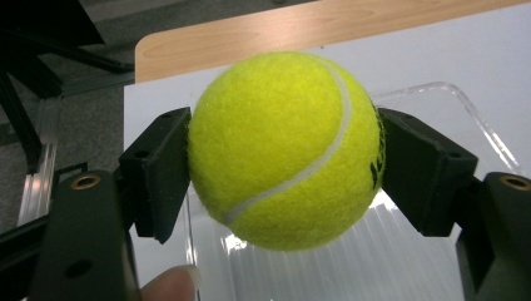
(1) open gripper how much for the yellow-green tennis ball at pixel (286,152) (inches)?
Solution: 2.6 inches
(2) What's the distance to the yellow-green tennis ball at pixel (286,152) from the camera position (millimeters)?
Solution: 78 millimeters
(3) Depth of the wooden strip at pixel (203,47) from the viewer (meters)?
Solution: 0.325 meters
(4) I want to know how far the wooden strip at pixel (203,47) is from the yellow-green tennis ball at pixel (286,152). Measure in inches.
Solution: 11.3 inches
